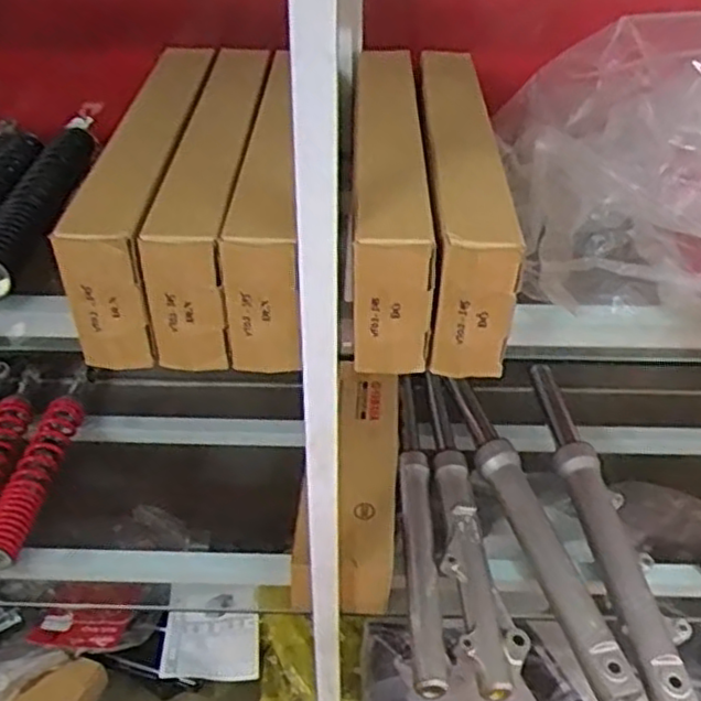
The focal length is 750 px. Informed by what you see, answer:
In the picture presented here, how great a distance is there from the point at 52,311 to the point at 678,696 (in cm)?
65.8

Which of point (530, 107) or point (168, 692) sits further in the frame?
point (168, 692)

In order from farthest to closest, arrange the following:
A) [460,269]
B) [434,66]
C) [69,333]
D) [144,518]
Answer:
[144,518], [434,66], [69,333], [460,269]

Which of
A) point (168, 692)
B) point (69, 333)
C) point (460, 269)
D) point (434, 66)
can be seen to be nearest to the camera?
point (460, 269)

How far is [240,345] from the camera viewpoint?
539 millimetres

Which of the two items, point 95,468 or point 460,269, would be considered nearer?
point 460,269

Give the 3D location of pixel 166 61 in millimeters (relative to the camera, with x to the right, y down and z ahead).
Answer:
(-187, -295, 763)

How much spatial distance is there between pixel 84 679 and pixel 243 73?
85.3cm

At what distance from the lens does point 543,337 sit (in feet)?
1.989

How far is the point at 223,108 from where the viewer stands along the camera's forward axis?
666mm

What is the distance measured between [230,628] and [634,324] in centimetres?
77.9

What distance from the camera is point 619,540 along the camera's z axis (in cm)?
81.1

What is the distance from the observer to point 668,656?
715mm

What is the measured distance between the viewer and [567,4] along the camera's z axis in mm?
781

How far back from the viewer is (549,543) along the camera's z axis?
0.799 metres

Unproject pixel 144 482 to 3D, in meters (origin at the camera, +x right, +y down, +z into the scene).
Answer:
(-0.336, 0.215, 1.224)

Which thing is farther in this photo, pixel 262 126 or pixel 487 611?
pixel 487 611

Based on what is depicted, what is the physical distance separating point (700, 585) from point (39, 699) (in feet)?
2.849

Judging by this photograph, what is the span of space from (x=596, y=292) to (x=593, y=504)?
378mm

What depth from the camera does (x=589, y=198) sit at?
60.1 cm

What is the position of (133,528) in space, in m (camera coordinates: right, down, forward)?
(-0.348, 0.286, 1.203)

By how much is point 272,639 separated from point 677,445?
2.078ft

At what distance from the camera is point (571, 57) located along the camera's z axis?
702 mm
